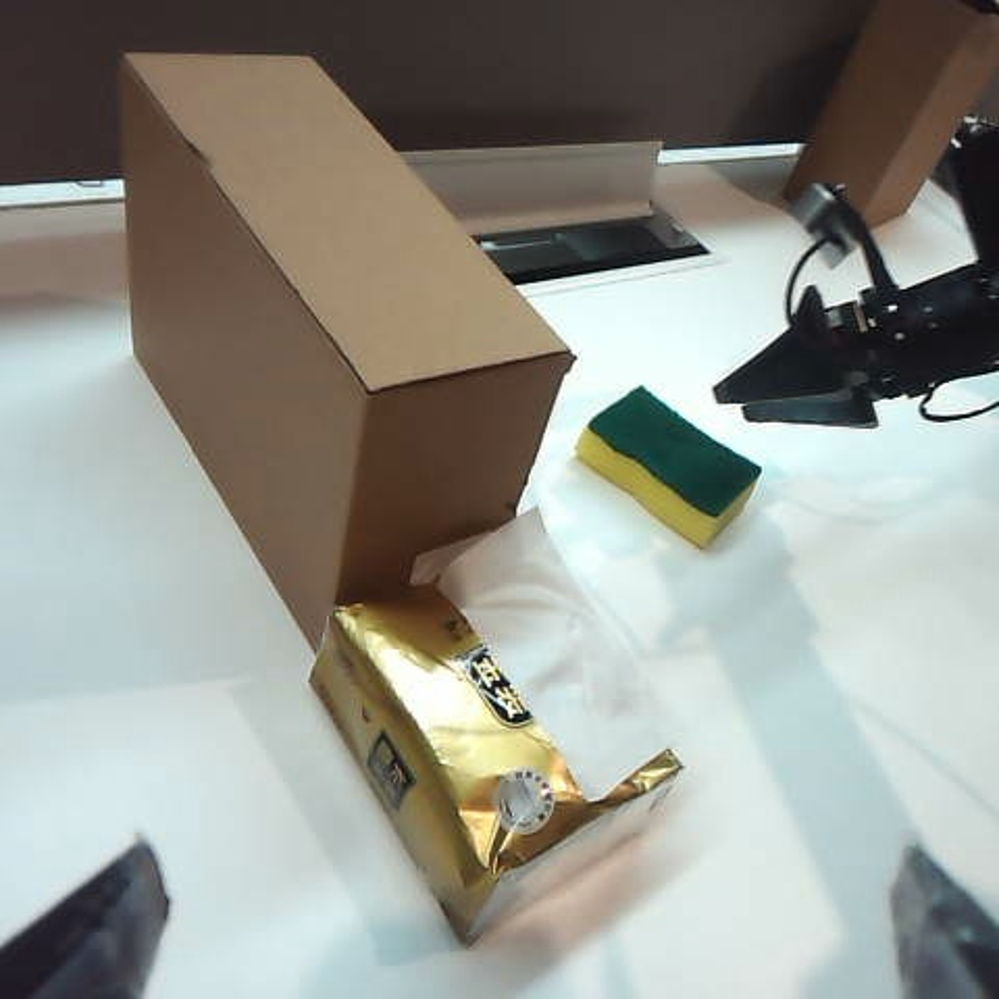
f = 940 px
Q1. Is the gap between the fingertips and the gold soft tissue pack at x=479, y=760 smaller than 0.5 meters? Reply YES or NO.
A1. YES

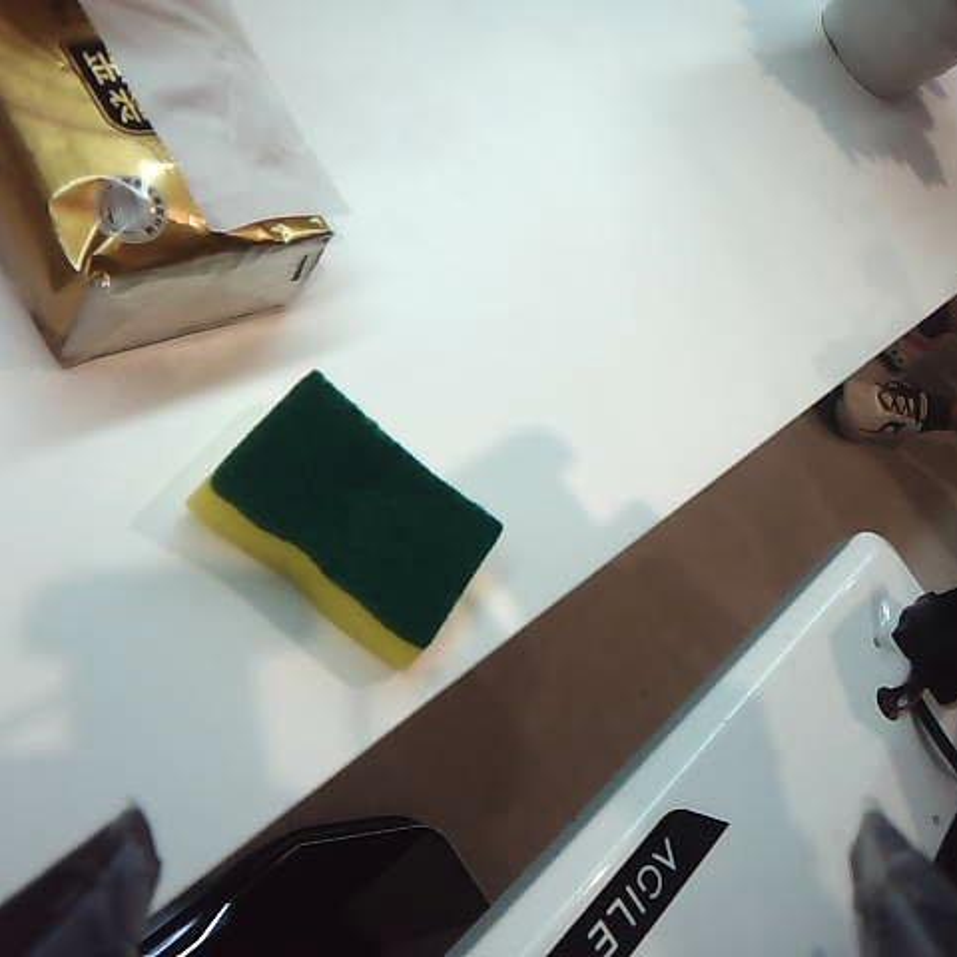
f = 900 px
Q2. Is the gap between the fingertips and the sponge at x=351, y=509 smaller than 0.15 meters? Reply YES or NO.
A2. NO

